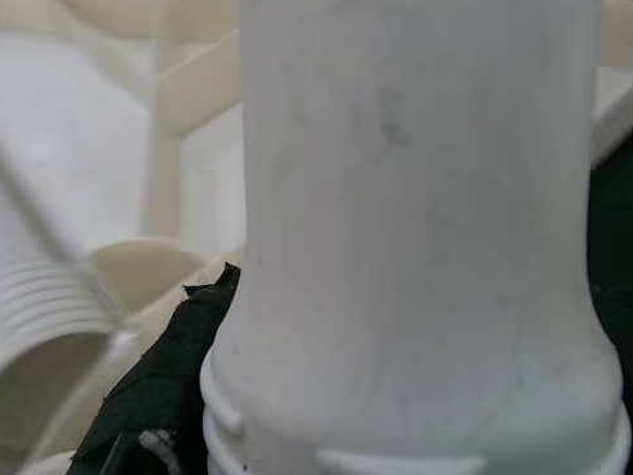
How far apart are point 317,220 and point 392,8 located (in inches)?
0.97

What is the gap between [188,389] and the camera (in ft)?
0.211

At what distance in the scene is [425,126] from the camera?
0.179ft

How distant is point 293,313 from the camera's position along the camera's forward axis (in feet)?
0.185

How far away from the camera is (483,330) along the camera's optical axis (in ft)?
0.175

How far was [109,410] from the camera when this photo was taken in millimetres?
63

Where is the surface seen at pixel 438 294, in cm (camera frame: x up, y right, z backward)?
(-0.6, 1.3, -5.4)

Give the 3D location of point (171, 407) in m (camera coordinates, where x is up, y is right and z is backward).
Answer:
(-0.020, -0.017, -0.061)

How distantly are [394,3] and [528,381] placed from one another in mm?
43

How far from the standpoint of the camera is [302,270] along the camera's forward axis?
0.185 feet

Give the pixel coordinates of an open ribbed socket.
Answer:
[43,347]

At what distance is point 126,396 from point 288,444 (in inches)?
0.88

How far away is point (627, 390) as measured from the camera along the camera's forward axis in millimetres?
61

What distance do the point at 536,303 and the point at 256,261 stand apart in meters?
0.031

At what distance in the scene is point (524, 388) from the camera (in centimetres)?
5.3
